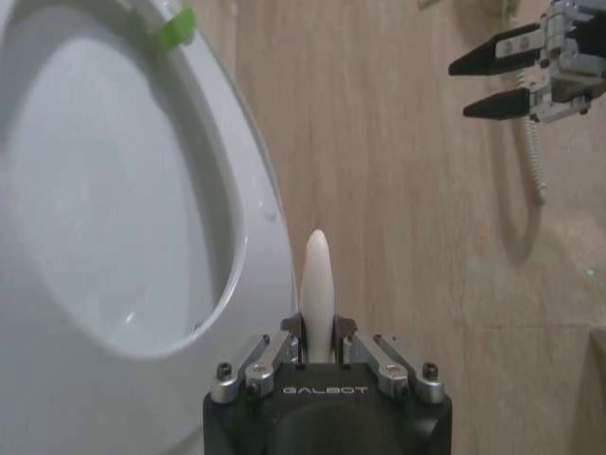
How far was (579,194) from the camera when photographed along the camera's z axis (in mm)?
493

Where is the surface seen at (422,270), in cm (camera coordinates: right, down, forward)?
(23.2, 6.1, 60.0)

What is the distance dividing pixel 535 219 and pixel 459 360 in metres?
0.224

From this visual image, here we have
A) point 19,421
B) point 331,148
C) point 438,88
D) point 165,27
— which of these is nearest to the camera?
point 19,421

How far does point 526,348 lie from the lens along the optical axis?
1.629 feet

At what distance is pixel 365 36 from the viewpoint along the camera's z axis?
0.757 meters

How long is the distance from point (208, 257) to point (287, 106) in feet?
1.789

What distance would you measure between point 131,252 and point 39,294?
0.133 metres

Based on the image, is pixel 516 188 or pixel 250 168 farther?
pixel 516 188

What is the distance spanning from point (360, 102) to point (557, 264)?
18.00 inches

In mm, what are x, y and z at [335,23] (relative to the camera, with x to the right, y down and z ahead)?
(82, -409, 810)

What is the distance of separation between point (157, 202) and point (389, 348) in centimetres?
28.9

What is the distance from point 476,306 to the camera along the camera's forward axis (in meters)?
0.543

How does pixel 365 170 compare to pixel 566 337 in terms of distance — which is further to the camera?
pixel 365 170

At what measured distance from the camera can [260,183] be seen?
1.284 feet

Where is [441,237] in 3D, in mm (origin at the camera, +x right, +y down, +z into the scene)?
(266, 12, 592)

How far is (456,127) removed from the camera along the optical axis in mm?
610

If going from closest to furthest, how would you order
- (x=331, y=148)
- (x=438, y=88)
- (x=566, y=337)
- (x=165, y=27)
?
(x=165, y=27)
(x=566, y=337)
(x=438, y=88)
(x=331, y=148)

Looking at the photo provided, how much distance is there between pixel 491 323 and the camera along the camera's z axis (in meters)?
0.528

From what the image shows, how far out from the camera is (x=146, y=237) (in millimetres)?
322

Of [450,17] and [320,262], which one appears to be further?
[450,17]

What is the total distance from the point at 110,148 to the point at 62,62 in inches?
2.70

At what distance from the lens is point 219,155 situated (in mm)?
365
